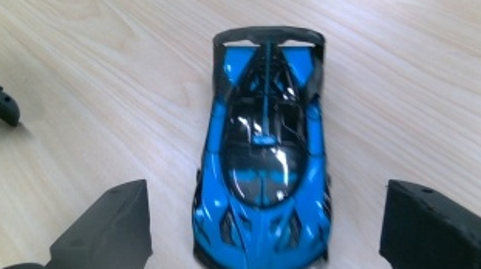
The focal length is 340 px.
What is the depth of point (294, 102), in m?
0.184
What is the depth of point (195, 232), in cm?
15.9
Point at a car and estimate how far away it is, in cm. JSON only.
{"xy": [262, 206], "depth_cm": 15.9}
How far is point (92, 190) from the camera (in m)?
0.196
